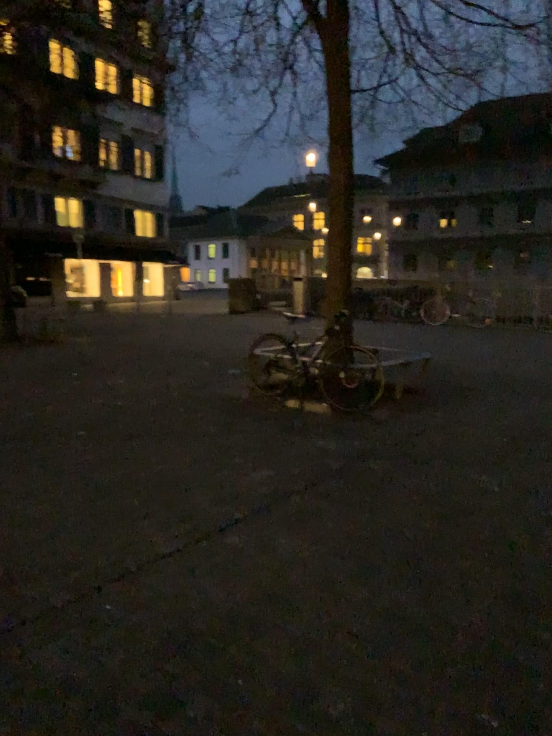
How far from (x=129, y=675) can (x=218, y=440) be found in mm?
2889

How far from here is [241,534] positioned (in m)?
3.16

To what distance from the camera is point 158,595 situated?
254 centimetres

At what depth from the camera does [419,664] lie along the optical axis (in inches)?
83.9

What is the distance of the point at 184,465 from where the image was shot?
4.25 metres

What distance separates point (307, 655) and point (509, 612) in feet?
2.95

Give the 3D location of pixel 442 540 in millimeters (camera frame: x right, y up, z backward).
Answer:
(860, -925, -3141)

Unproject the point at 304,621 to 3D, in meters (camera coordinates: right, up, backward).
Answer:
(0.12, -1.01, -2.38)

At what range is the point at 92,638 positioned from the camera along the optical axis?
87.8 inches

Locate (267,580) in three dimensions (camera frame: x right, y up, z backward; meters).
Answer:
(-0.03, -0.97, -2.68)

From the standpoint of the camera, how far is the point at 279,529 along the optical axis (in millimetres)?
3246

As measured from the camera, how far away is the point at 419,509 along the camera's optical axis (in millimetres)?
3557

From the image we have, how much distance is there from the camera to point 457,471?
166 inches

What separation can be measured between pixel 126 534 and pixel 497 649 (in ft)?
5.90

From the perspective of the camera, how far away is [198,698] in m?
1.91

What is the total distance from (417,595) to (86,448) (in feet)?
9.41

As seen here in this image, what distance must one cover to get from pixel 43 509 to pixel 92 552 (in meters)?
0.67
